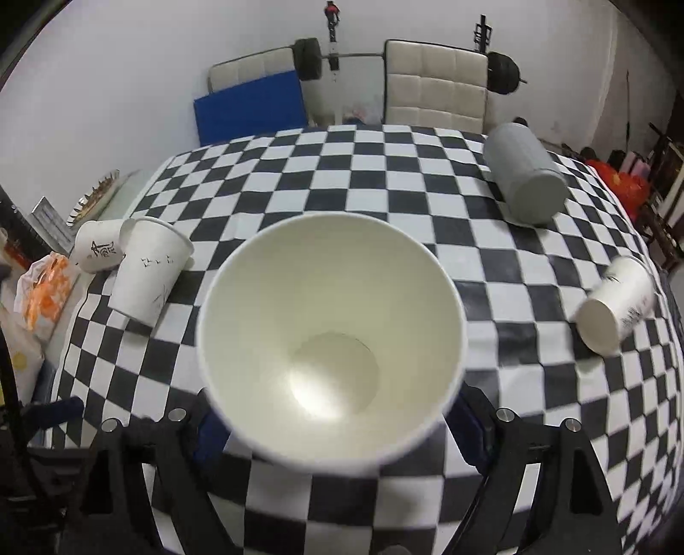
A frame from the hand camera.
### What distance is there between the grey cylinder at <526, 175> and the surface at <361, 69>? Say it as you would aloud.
two hundred one centimetres

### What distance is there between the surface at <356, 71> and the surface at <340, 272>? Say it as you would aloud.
two hundred fifteen centimetres

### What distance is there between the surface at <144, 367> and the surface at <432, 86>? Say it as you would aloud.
one hundred fifteen centimetres

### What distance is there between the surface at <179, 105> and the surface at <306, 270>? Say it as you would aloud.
one hundred eleven centimetres

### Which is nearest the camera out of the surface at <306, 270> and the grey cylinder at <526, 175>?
the surface at <306, 270>

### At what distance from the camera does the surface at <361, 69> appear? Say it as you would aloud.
one hundred forty-seven centimetres

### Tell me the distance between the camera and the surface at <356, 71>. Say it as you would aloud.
one hundred forty-nine centimetres

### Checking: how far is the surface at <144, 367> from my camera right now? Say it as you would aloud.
nineteen centimetres

